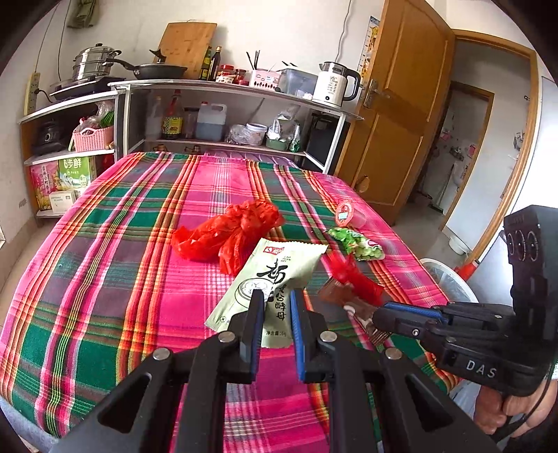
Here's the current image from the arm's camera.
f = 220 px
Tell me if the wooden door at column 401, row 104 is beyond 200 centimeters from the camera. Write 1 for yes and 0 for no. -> 0
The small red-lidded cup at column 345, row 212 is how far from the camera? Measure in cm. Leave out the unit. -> 33.7
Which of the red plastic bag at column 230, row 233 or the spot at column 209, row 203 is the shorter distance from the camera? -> red plastic bag at column 230, row 233
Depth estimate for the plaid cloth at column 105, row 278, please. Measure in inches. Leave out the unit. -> 6.2
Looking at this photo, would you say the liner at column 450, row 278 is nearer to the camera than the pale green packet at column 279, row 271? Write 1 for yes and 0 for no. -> 0
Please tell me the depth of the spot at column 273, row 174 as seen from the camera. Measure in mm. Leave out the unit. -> 470
